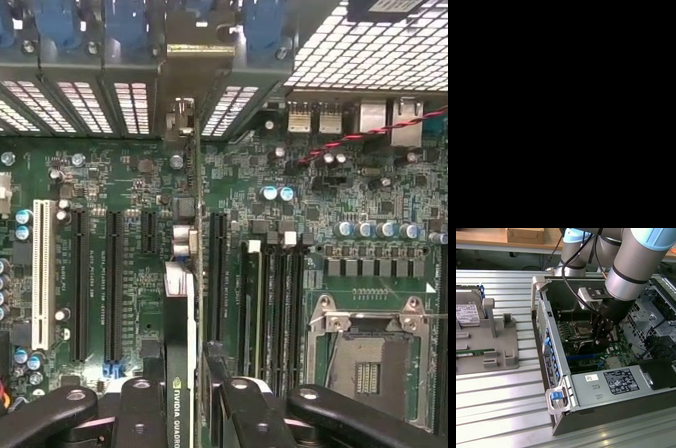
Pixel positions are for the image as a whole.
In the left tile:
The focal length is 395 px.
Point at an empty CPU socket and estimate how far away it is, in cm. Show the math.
Position in the image: (367, 363)
Edges: (306, 353), (428, 361)
Apparent size = sqrt((428 - 306)^2 + (361 - 353)^2) = 122 px
Physical size: about 7.7 cm
Depth = focal length * physical size / apparent size = 395 * 7.7 / 122 = 24.9 cm
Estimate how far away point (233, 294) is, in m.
0.237
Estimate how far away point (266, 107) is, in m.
0.212
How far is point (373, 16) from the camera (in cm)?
10.7
